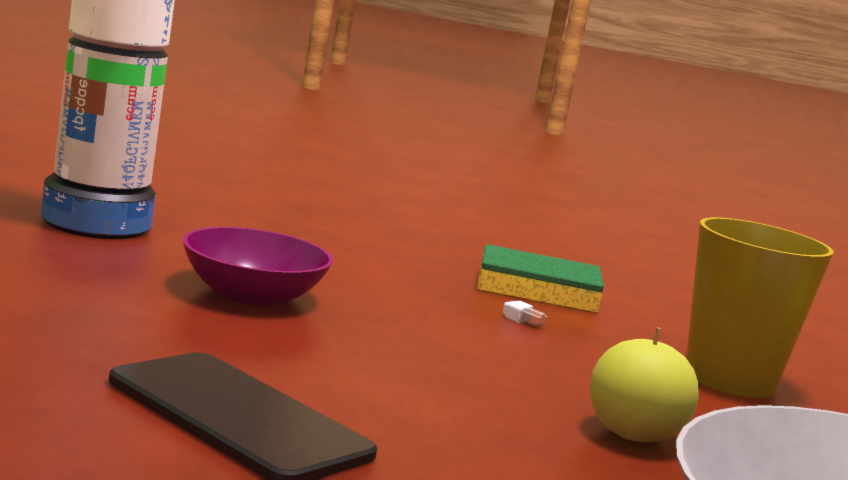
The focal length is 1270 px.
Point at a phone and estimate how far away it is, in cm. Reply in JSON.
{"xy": [243, 417], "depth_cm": 66.4}
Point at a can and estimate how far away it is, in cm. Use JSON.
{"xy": [96, 211], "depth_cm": 95.2}
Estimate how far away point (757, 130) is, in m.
2.489
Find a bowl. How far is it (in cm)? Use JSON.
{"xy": [257, 256], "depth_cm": 93.3}
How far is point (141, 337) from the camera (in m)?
0.775
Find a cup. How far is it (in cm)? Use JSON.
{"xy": [750, 302], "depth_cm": 85.0}
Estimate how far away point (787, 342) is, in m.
0.867
